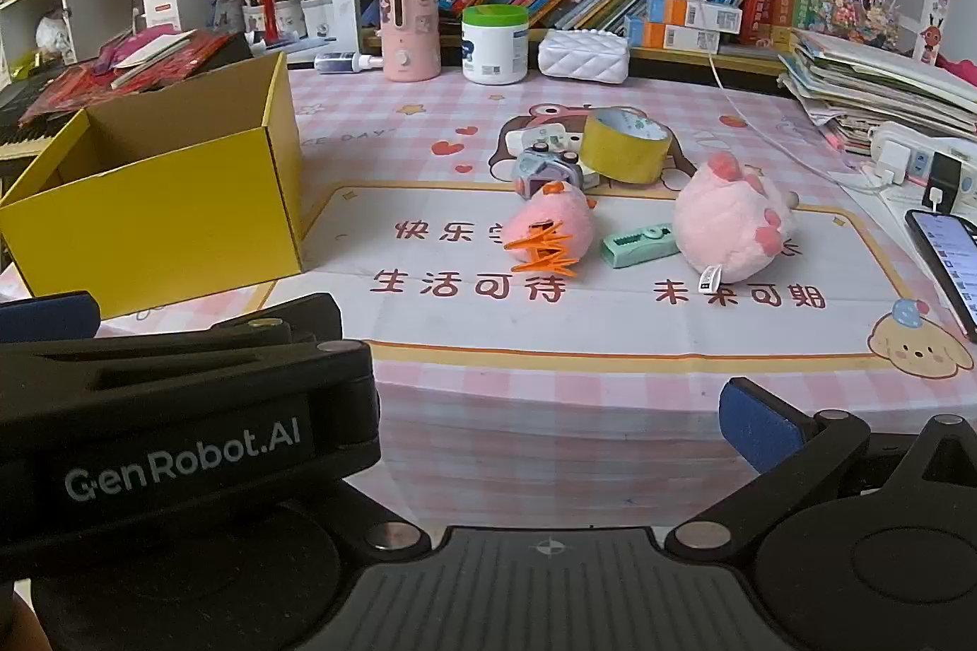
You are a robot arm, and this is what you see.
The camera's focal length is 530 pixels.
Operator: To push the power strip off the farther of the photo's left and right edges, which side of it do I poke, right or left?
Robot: right
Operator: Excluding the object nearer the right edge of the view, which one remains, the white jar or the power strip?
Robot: the white jar
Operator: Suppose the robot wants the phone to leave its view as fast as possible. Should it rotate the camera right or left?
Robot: left
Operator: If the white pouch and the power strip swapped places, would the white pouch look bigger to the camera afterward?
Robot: yes
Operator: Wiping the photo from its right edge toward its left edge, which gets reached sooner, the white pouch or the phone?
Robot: the phone
